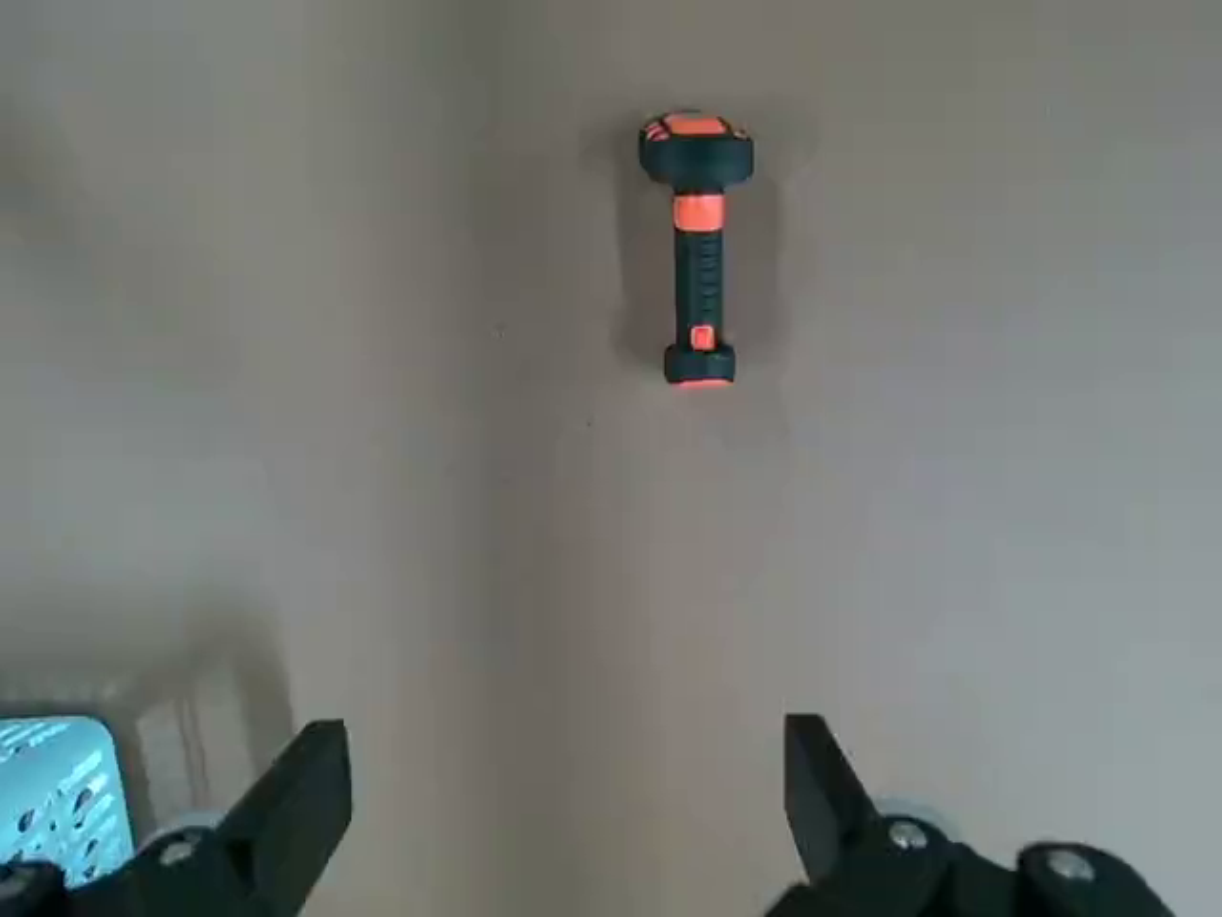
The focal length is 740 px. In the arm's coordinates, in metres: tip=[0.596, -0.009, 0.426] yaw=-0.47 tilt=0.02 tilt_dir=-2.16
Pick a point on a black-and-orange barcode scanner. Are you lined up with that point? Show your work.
Black-and-orange barcode scanner: at (697, 153)
Going straight down, the gripper lands at: (605, 460)
Offset right in the image ≈ 0.061 m
Offset up in the image ≈ 0.202 m
Image right, in the arm's axes = (cos(yaw), sin(yaw)) = (cos(-0.47), sin(-0.47)) = (0.892, -0.453)
Image up, in the arm's axes = (-sin(yaw), cos(yaw)) = (0.453, 0.892)
Move = offset right × image right + offset up × image up = 0.061 × (0.892, -0.453) + 0.202 × (0.453, 0.892) = (0.146, 0.153) m
Target = tip + move = (0.596, -0.009) + (0.146, 0.153) = (0.742, 0.144) m
Length of the move = √(0.146² + 0.153²) = 0.211 m
Lined up (within 0.02 m)? 0.211 ≥ 0.02, so no
